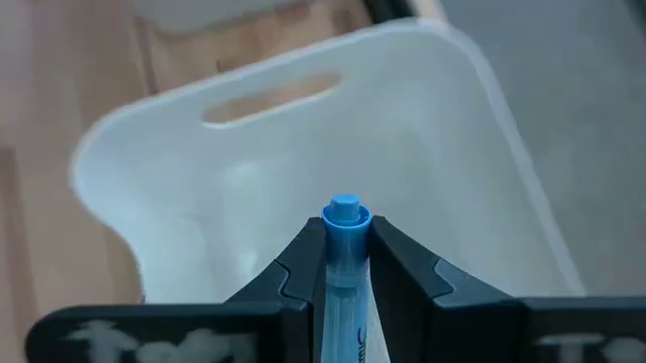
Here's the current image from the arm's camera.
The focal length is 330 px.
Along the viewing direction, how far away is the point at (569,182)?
0.169 metres.
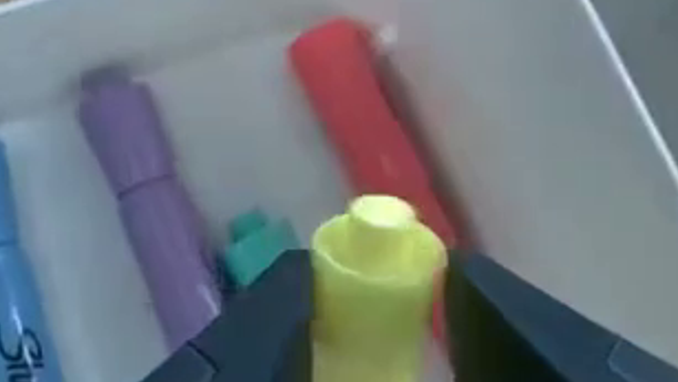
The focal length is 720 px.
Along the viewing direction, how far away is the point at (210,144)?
0.176 metres.
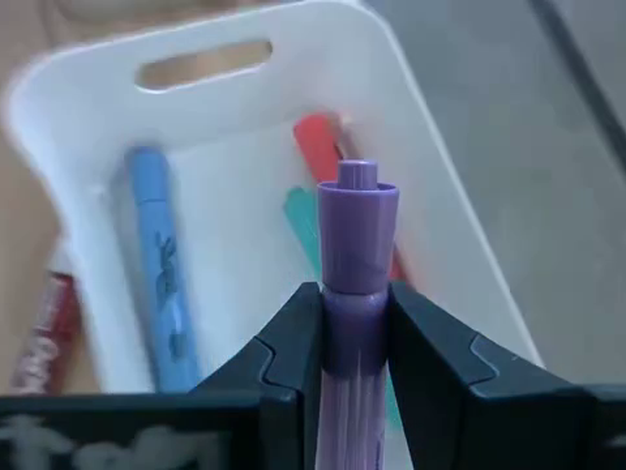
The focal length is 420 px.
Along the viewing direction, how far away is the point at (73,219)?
0.156 metres.
